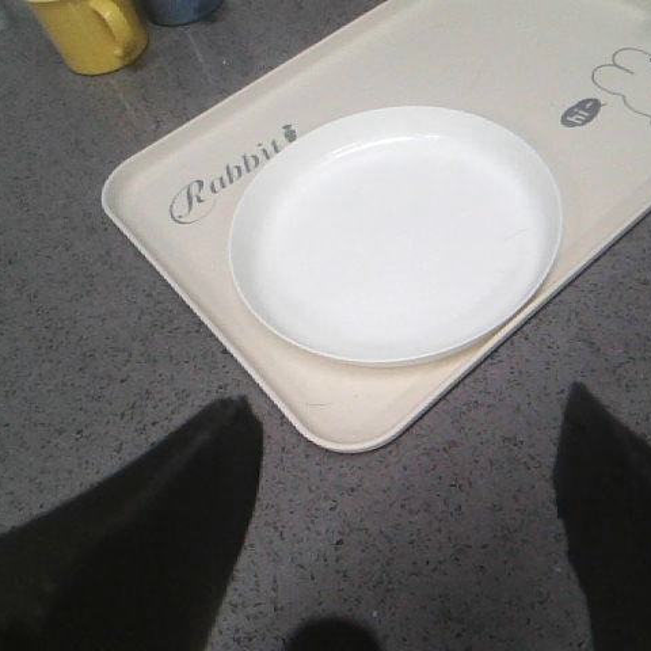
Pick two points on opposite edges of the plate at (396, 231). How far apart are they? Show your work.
Actual span ≈ 18.1 cm
Edges: (231, 235), (560, 235)
Span in pixels = 560 − 231 = 329 px
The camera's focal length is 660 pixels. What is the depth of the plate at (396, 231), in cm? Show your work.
Depth = focal length × actual span ÷ span in pixels = 660 × 18.1 ÷ 329 = 36.3 cm
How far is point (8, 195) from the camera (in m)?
0.448
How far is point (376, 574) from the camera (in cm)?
28.0
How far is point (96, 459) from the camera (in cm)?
32.6
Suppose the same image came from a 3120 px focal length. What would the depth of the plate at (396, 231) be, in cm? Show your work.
Depth = focal length × actual span ÷ span in pixels = 3120 × 18.1 ÷ 329 = 171.6 cm
